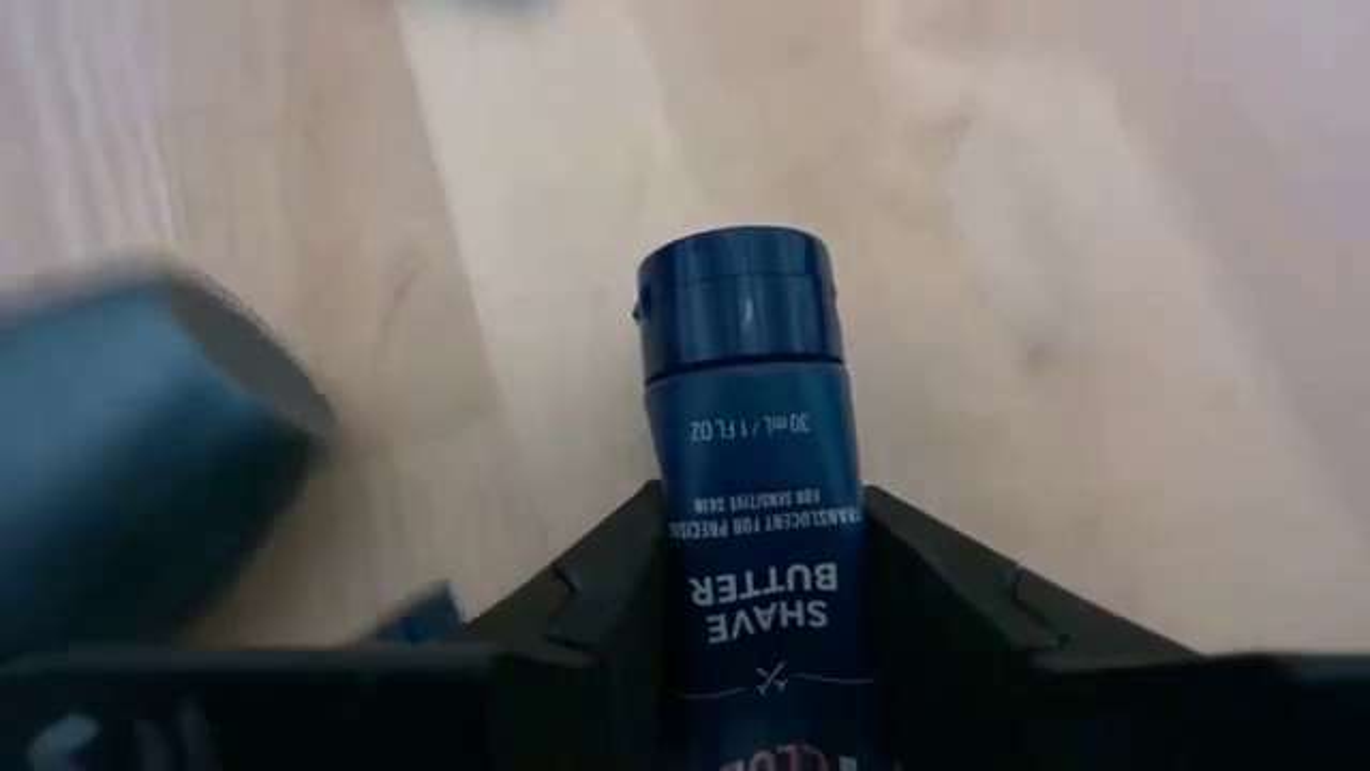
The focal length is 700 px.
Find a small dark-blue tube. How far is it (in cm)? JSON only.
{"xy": [737, 429], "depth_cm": 8.6}
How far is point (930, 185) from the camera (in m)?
0.143
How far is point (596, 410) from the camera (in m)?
0.123
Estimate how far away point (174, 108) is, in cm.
13.5
